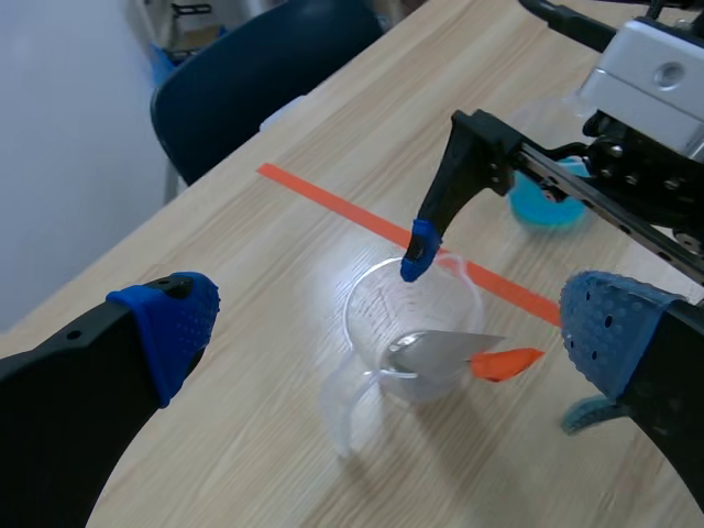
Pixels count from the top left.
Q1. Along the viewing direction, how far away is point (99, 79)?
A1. 1.362 metres or so.

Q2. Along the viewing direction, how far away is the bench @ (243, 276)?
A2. 0.454 metres or so.

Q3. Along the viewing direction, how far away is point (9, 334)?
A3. 0.469 metres or so.

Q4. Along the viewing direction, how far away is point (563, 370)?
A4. 0.333 metres or so.

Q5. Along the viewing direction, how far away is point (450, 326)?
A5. 0.359 metres or so.

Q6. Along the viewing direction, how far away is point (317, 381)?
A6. 0.368 metres or so.

